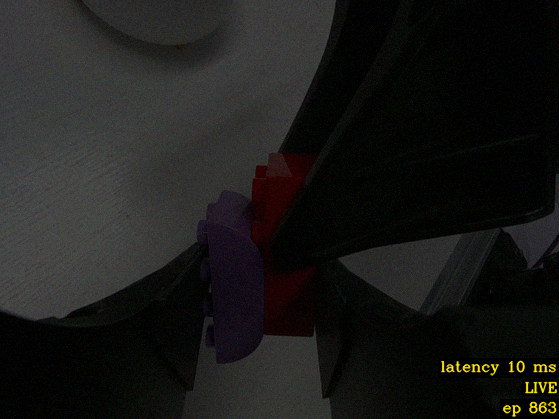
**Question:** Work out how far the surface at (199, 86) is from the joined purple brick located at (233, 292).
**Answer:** 0.262 m

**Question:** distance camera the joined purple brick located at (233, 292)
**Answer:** 0.124 m

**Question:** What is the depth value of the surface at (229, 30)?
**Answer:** 0.361 m

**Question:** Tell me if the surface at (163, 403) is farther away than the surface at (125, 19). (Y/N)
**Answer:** N

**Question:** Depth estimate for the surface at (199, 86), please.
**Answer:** 0.330 m

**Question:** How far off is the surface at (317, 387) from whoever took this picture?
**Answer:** 0.329 m

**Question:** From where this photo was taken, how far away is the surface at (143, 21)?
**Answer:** 0.266 m

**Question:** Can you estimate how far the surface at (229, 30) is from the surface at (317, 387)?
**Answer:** 0.374 m

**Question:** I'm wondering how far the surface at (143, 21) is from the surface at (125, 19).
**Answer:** 0.015 m

